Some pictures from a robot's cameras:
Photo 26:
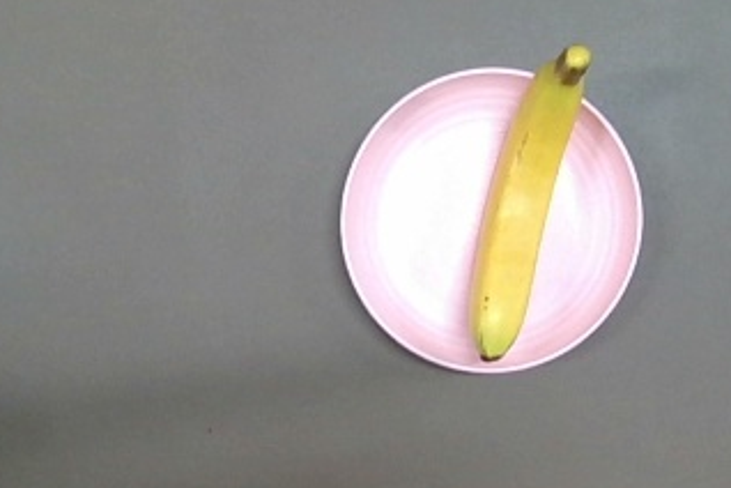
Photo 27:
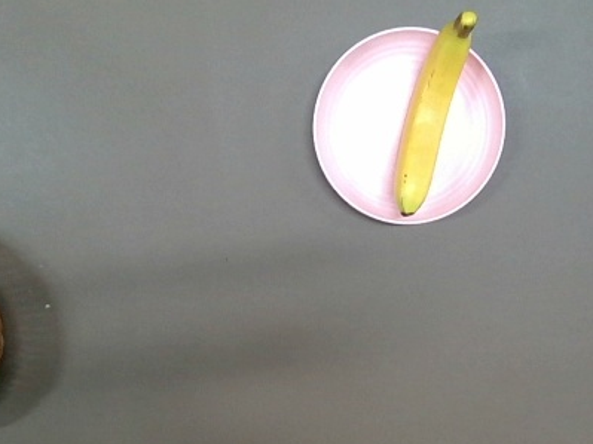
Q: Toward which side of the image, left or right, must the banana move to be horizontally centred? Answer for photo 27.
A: left
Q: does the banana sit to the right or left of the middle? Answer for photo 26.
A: right
